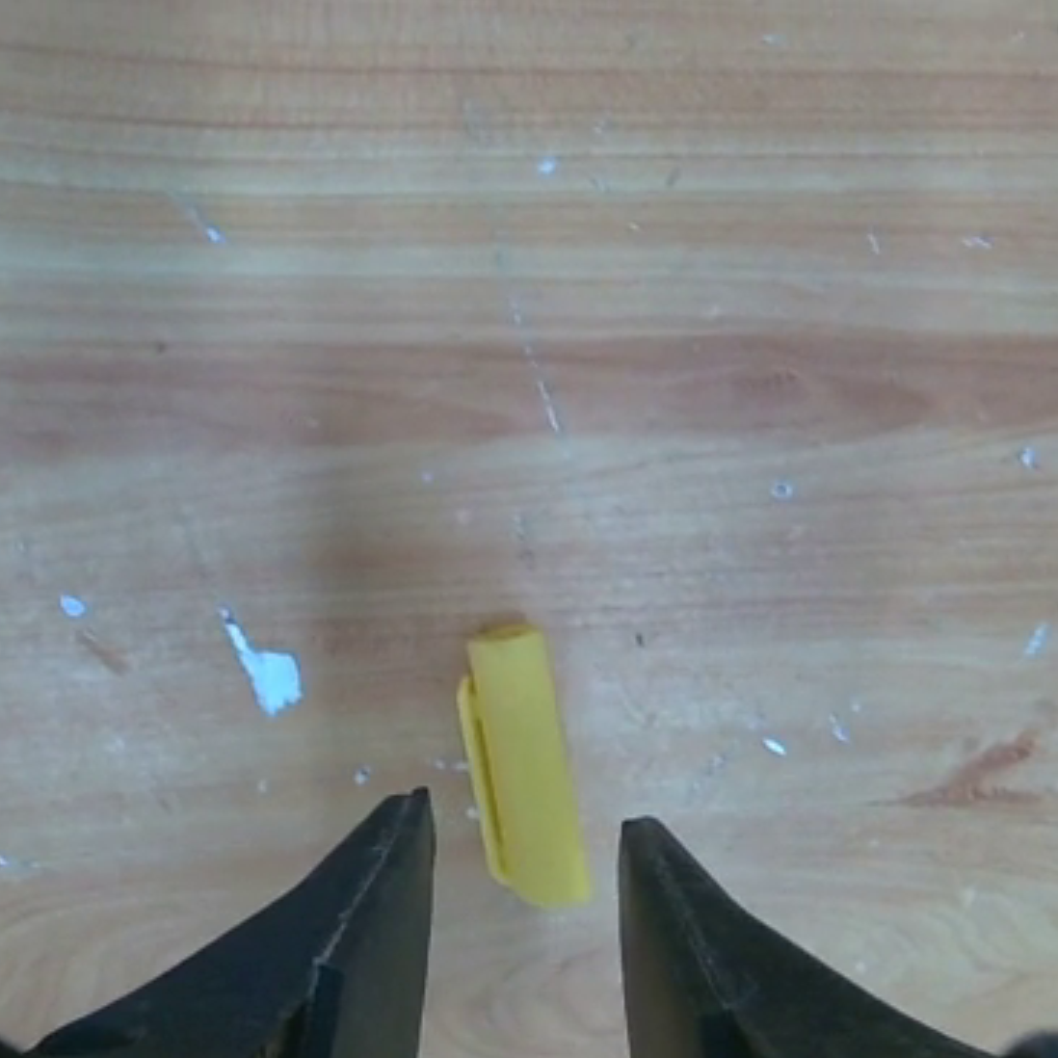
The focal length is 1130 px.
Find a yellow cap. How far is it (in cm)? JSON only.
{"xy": [518, 770], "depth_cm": 16.6}
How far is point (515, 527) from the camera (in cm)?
16.4
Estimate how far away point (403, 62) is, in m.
0.147
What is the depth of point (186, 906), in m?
0.171
